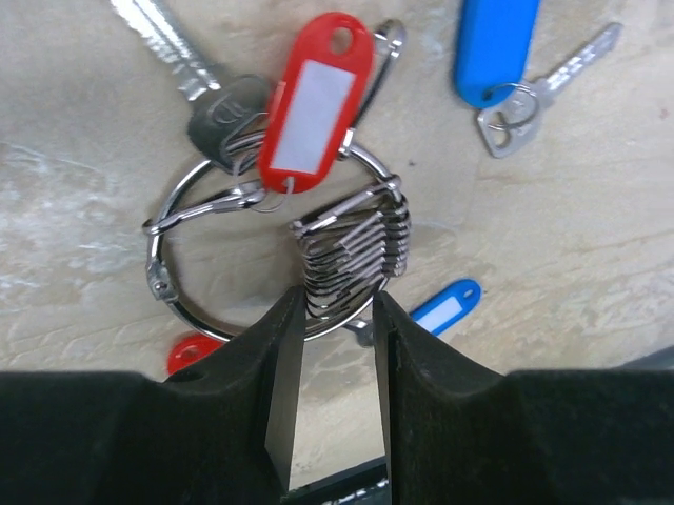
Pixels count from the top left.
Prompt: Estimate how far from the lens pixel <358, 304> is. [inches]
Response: 6.3 in

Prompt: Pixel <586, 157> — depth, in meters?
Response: 0.159 m

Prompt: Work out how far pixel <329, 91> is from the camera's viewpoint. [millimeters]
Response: 103 mm

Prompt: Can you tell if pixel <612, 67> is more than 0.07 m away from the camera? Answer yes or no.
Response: yes

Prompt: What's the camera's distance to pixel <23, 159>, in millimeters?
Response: 100 mm

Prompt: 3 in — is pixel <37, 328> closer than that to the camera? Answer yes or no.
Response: no

